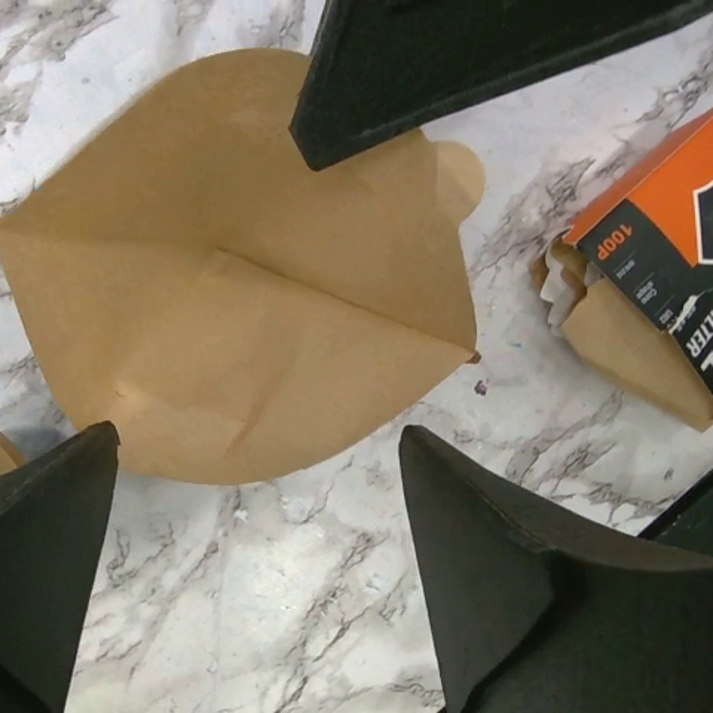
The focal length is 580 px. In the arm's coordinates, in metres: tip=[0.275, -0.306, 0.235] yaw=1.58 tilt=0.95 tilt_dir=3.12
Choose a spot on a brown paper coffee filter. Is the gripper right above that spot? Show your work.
Brown paper coffee filter: at (244, 244)
Where the gripper would land: (257, 435)
Gap right in the image: about -0.004 m
Gap up in the image: about 0.050 m
Image right, in the arm's axes = (cos(yaw), sin(yaw)) = (cos(1.58), sin(1.58)) = (-0.009, 1.000)
Image up, in the arm's axes = (-sin(yaw), cos(yaw)) = (-1.000, -0.009)
Move = gap right * image right + gap up * image up = -0.004 * (-0.009, 1.000) + 0.050 * (-1.000, -0.009) = (-0.050, -0.004) m
Goal = tip + move = (0.275, -0.306) + (-0.050, -0.004) = (0.225, -0.310) m
Length of the move = sqrt((-0.050)^2 + (-0.004)^2) = 0.050 m
Lined up (within 0.02 m)? 0.050 >= 0.02, so no
